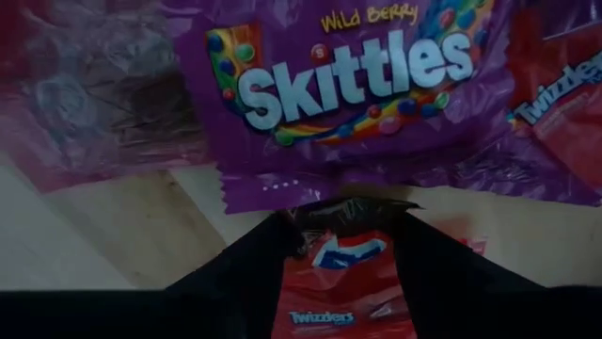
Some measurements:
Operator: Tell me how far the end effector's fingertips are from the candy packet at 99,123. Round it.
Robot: roughly 3 inches
